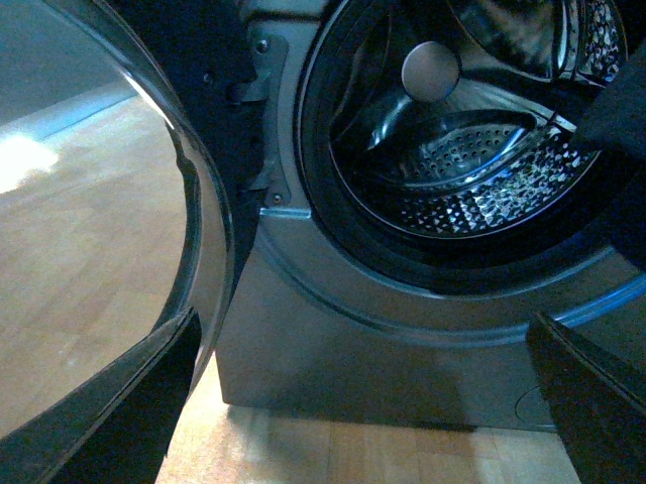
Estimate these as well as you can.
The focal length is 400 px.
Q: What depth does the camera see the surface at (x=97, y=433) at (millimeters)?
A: 62 millimeters
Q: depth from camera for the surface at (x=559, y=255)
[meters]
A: 0.460 meters
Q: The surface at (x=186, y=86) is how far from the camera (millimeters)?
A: 264 millimeters
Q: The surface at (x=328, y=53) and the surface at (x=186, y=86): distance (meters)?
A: 0.139 meters
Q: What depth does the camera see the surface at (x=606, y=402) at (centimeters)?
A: 7.3 centimeters
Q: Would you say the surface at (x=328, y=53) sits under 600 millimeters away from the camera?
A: yep
